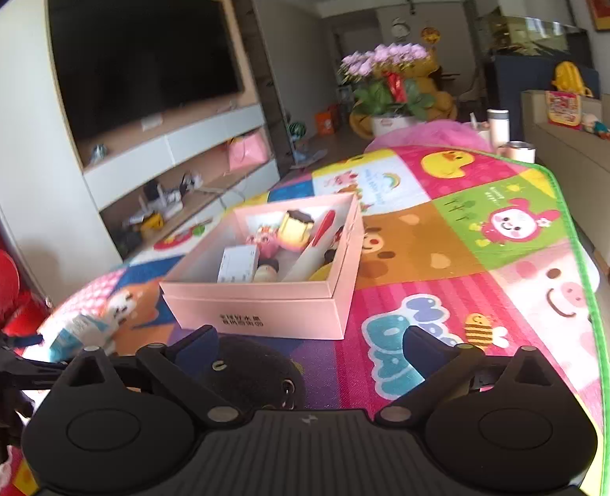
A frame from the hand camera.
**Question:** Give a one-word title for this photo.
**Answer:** Playroom

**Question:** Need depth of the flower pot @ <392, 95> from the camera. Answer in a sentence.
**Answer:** From where the picture was taken, the flower pot @ <392, 95> is about 43.7 inches away.

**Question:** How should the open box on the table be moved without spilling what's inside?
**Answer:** Hold it firmly by its sides and keep it level while lifting.

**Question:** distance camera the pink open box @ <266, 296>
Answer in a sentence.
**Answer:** The pink open box @ <266, 296> lies at roughly 10.1 inches from the camera.

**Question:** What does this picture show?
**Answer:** A black gripper faces a table with a colourful cartoon-print cover, where an open box holds several small items, in a living room with a wall-mounted TV and a potted plant.

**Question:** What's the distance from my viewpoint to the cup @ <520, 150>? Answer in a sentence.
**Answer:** The cup @ <520, 150> lies at roughly 23.1 inches from the camera.

